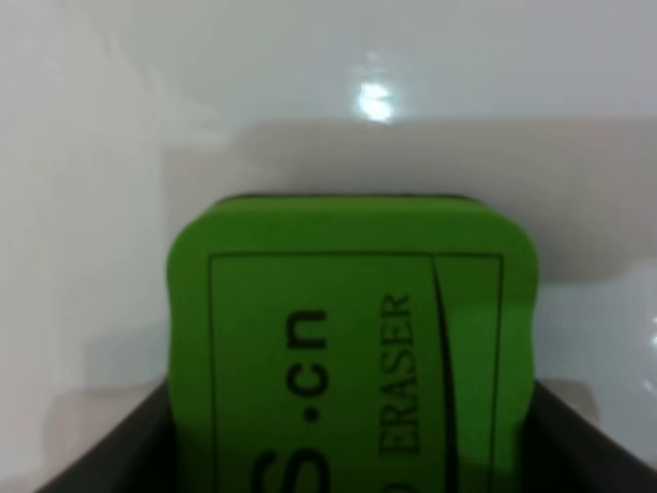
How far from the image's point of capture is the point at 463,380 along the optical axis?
3.75 inches

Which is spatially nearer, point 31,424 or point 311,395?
point 311,395

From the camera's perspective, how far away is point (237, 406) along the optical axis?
96 millimetres

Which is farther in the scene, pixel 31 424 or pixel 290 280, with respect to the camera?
pixel 31 424

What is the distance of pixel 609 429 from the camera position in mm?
122

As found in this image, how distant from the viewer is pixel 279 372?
95mm

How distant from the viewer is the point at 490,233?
0.092 metres

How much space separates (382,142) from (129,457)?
0.065 m

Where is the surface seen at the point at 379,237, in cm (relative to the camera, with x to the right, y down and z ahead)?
(0.8, -0.2, 9.2)

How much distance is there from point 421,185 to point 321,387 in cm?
4.1

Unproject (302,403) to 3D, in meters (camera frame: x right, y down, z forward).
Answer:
(-0.004, 0.024, 0.096)

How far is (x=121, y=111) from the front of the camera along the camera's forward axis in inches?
4.27

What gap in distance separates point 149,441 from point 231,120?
0.054 m

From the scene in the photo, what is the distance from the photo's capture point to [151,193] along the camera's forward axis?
111 millimetres

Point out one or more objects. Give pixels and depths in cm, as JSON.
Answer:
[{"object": "eraser", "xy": [349, 339], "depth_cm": 9.4}]

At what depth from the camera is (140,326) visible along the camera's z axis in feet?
0.388
